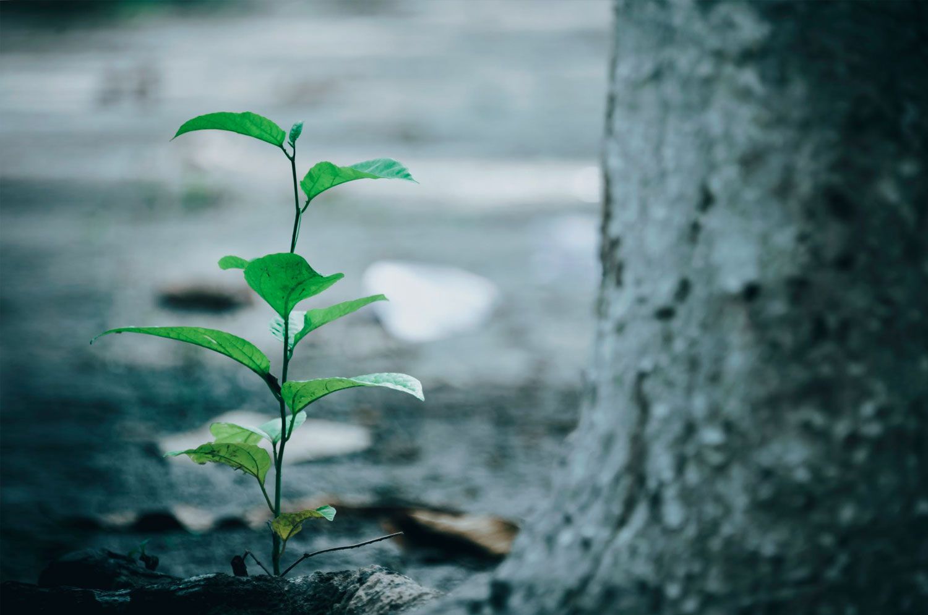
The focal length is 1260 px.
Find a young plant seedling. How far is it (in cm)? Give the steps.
Pixel: (287, 327)
Opposite edges: (276, 572), (295, 123)
Size in pixels = sqrt((295 - 276)**2 + (572 - 123)**2) = 449 px
Physical size ~ 23.8 cm
Distance from the camera = focal length * physical size / size in pixels = 1260 * 23.8 / 449 = 66.8 cm
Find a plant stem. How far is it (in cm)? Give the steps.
Pixel: (283, 377)
Opposite edges: (276, 570), (294, 144)
Size in pixels = sqrt((294 - 276)**2 + (570 - 144)**2) = 426 px
Physical size ~ 24.3 cm
Distance from the camera = focal length * physical size / size in pixels = 1260 * 24.3 / 426 = 71.9 cm
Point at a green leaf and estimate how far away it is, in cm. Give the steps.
Pixel: (207, 342)
Opposite edges: (99, 334), (270, 362)
Size in pixels = sqrt((270 - 99)**2 + (362 - 334)**2) = 173 px
Physical size ~ 9.1 cm
Distance from the camera = focal length * physical size / size in pixels = 1260 * 9.1 / 173 = 66.3 cm
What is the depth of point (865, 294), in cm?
55.1
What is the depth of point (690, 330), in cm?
57.0
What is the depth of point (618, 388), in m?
0.596
